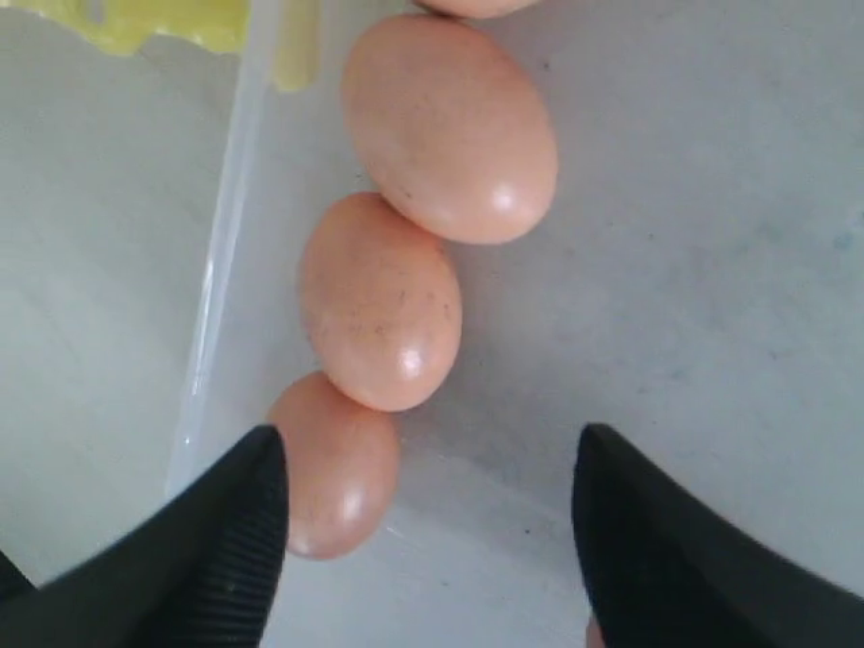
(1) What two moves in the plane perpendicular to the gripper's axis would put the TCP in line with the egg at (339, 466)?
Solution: left: 2.2 centimeters, then down: 3.0 centimeters
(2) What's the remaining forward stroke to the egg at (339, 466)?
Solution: 4.5 centimeters
